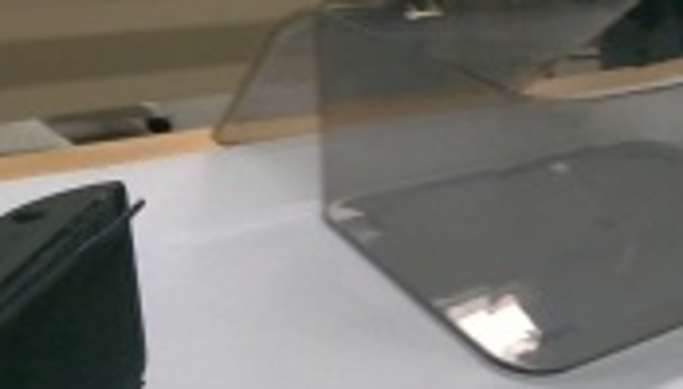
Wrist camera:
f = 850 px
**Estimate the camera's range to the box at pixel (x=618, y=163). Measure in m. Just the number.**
0.256

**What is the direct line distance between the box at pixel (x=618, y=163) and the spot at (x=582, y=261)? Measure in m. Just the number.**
0.034

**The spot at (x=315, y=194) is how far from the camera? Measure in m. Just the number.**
0.427

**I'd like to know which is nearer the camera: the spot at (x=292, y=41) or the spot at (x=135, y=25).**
spot at (x=292, y=41)

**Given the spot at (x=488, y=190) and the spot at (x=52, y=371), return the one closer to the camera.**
spot at (x=52, y=371)

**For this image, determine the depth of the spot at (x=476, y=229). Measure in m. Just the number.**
0.275

